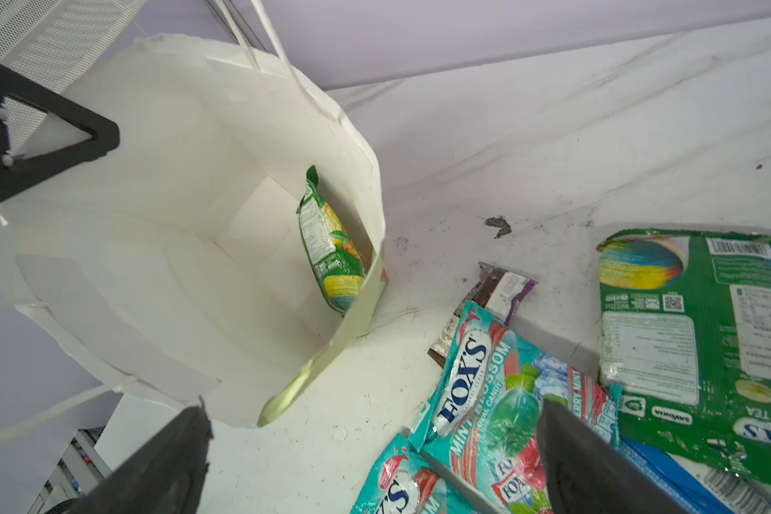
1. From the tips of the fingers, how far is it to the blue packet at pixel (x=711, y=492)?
11.2 inches
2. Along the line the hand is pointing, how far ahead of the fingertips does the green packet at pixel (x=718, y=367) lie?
4.2 inches
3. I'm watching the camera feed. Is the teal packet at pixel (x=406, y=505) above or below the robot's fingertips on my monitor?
below
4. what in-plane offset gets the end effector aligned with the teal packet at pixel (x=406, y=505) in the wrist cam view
right 1.4 inches / down 9.5 inches
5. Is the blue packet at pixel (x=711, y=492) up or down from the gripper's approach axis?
down
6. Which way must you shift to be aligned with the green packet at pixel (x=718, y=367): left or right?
right
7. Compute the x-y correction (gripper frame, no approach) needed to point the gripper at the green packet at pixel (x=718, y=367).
right 9.6 inches / down 4.0 inches
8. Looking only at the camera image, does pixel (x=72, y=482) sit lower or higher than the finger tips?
lower
